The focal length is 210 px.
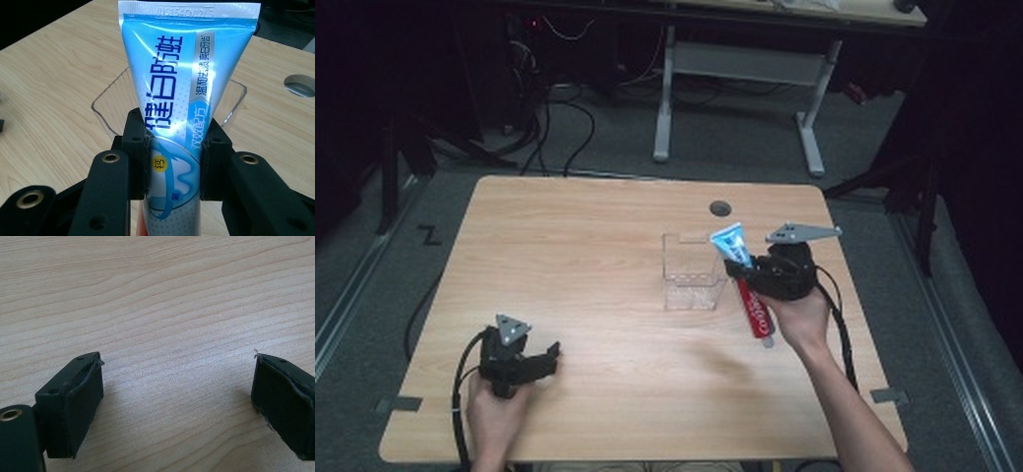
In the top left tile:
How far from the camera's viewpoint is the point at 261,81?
0.339 meters

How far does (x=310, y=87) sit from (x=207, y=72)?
32.0 cm

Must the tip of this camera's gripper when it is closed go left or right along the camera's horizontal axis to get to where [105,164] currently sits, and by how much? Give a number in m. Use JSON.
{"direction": "left", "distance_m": 0.022}

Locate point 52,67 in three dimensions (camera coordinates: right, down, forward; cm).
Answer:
(-20.5, -9.9, 41.0)

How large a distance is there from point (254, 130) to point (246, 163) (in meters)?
0.236

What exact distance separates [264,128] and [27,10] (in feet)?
2.225

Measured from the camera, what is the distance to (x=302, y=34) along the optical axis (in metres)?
1.407

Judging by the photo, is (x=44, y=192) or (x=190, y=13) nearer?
(x=44, y=192)

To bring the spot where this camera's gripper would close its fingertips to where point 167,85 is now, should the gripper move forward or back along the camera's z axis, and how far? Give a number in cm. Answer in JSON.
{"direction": "back", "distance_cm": 2.9}

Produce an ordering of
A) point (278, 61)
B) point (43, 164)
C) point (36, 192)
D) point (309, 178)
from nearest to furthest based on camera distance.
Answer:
point (36, 192) → point (309, 178) → point (43, 164) → point (278, 61)

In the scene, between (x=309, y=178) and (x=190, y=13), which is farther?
(x=309, y=178)

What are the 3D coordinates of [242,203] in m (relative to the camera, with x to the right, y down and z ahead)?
(0.024, 0.024, 0.061)

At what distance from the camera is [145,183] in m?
0.081

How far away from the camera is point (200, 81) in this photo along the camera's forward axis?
83 mm

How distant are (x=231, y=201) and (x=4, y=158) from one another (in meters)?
0.330

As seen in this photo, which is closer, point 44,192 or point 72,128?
point 44,192

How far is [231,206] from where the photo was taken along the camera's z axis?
7.2 centimetres

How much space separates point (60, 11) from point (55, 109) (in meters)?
0.474

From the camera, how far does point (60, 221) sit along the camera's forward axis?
6.0cm

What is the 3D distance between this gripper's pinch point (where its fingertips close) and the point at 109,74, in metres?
0.296

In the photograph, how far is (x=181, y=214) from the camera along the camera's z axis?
8.4 centimetres

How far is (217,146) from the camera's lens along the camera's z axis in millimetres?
76

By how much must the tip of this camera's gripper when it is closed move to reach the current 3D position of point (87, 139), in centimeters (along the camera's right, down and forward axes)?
(-10.3, 2.4, 18.8)

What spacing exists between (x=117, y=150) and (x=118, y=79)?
5.57 inches

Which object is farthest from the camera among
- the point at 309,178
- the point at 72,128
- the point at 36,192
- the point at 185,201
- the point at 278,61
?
the point at 278,61

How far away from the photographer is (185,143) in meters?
0.082

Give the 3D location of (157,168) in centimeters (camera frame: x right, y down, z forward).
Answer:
(0.0, 2.0, 8.3)
